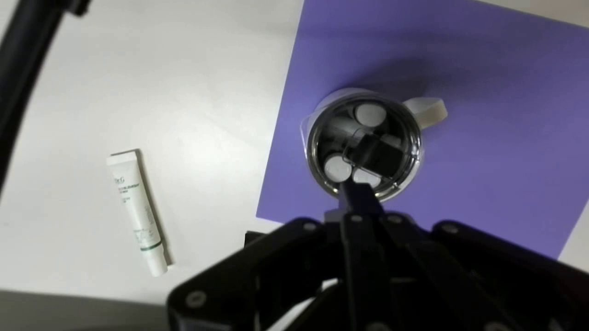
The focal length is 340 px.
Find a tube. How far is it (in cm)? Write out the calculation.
Position in the image: (138, 212)
Endpoints: (121, 152), (154, 276)
Size in pixels = √((154 − 121)² + (276 − 152)²) = 128 px
True size ≈ 14.4 cm
Depth = focal length × true size / size in pixels = 340 × 14.4 / 128 = 38.2 cm
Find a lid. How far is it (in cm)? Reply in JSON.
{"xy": [340, 128], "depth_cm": 24.7}
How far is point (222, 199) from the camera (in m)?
0.374
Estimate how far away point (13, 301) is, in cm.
42.9
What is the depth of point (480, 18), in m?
0.307
